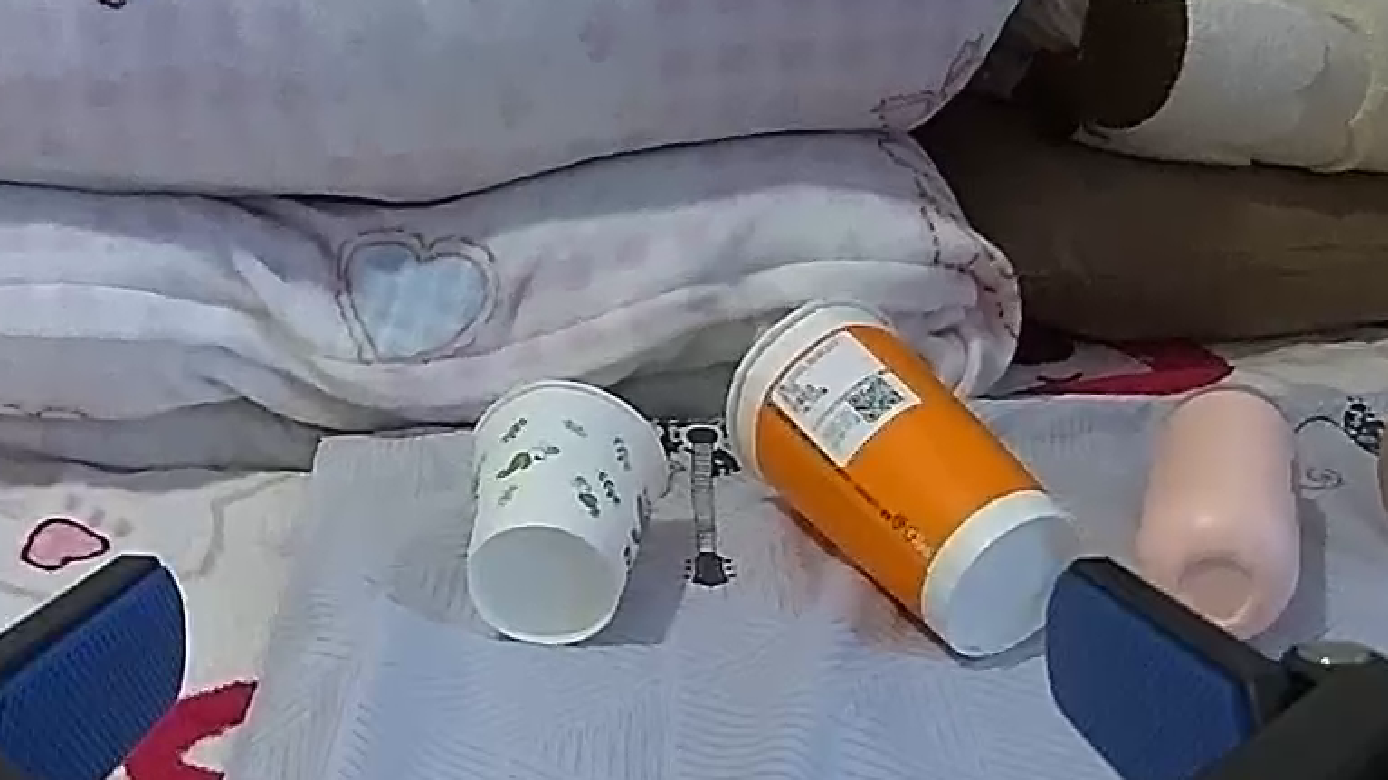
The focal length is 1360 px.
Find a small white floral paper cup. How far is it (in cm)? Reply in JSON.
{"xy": [560, 509], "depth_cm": 44.3}
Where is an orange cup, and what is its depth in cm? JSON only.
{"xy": [894, 473], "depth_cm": 45.0}
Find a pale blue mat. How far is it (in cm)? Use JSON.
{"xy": [695, 750], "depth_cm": 39.4}
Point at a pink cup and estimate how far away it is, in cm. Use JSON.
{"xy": [1229, 509], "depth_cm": 42.1}
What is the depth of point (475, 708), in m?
0.41
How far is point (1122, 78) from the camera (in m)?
0.69
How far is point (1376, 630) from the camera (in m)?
0.43
